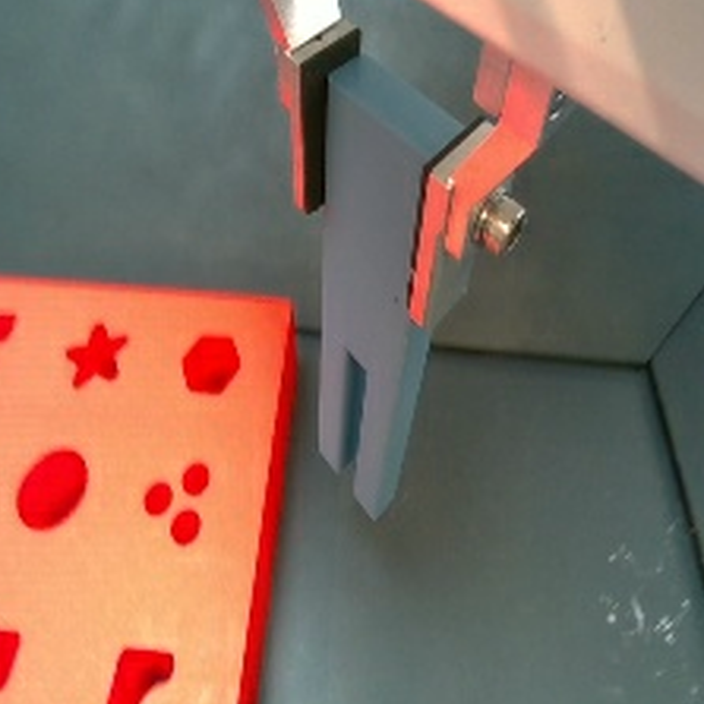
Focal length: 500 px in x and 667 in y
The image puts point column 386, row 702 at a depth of 259 millimeters.
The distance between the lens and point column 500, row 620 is 279 millimeters.
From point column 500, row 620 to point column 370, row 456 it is 132 millimeters.
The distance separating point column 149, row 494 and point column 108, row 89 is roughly 226 millimeters.
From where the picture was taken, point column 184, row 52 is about 339 millimeters away.
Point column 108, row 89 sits 345 millimeters from the camera.
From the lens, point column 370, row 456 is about 206 millimeters away.
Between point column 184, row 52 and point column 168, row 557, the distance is 254 millimeters.
